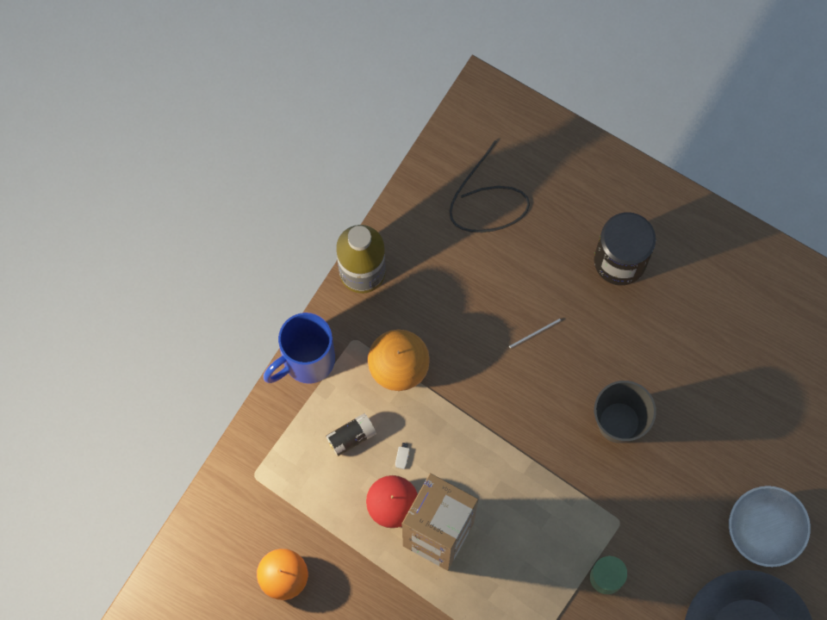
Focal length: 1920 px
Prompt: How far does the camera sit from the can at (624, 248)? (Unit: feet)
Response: around 8.4 feet

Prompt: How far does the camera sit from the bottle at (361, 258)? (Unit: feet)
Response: around 8.4 feet

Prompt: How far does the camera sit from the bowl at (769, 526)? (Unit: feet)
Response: around 8.5 feet

